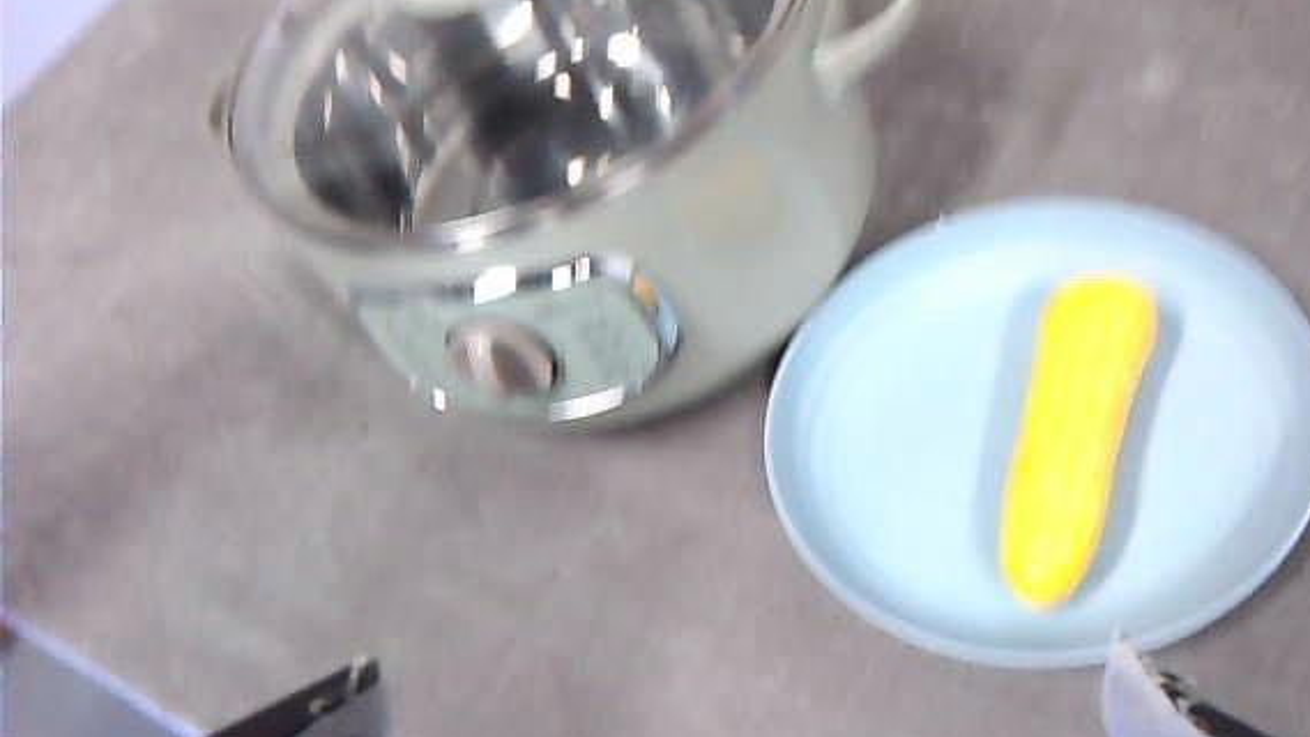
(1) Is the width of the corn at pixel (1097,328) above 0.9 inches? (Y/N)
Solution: Y
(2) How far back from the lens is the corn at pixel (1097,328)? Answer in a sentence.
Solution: By my estimate, the corn at pixel (1097,328) is 14.8 inches from the camera.
